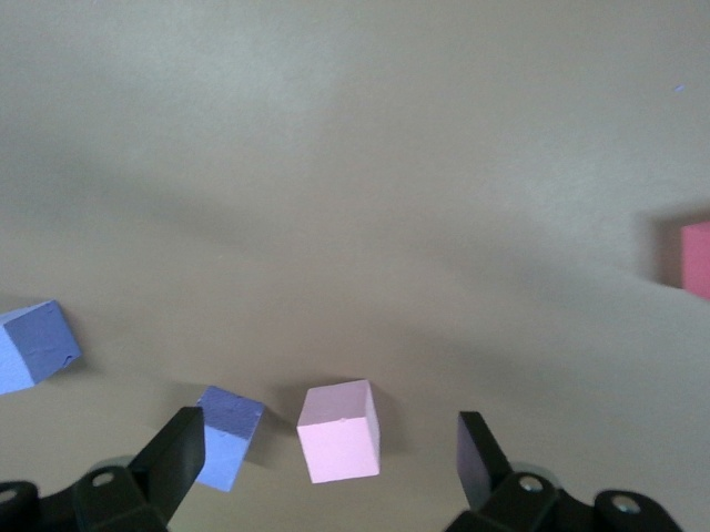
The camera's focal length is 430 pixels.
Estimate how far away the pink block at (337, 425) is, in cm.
37.5
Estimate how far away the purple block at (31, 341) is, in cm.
38.9
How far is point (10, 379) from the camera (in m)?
0.364
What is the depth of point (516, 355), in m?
0.404
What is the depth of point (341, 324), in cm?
40.3
